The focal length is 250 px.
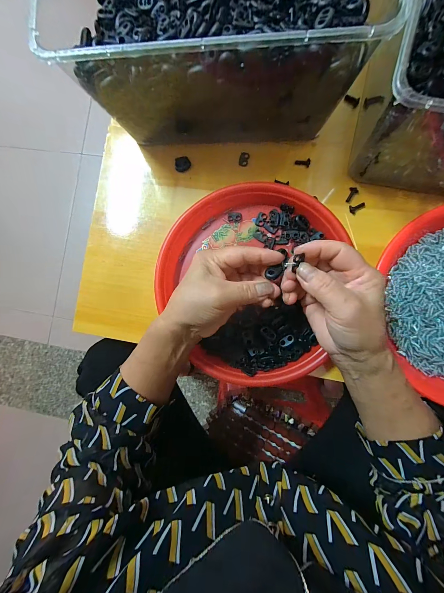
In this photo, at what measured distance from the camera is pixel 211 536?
0.208 metres

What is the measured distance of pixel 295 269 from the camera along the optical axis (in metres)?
0.225

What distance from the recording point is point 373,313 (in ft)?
0.666

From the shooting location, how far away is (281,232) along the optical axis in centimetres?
31.4

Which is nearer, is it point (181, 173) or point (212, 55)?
point (212, 55)

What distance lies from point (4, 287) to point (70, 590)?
1.533 m

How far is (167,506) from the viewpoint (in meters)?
0.235

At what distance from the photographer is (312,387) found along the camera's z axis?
23.35 inches

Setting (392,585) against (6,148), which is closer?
(392,585)

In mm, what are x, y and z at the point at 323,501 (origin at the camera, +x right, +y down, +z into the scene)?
(98, 198, 239)

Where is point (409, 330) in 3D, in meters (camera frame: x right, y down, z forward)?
(0.211, 0.039, 0.278)

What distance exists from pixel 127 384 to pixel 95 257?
18.7 centimetres

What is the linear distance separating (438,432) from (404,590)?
0.126 m

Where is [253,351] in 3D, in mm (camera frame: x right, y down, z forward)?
(39, 67, 305)

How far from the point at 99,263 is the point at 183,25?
274 millimetres

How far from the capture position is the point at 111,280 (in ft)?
1.161

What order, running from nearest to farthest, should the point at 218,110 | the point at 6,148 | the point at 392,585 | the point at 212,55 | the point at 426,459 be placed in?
the point at 392,585
the point at 212,55
the point at 426,459
the point at 218,110
the point at 6,148

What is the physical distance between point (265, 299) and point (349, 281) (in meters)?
0.076

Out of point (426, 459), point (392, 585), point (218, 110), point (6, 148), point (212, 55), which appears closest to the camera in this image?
point (392, 585)

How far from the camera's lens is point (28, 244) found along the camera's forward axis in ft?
4.817

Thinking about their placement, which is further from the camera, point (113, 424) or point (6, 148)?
point (6, 148)

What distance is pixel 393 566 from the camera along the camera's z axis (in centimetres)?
18.2
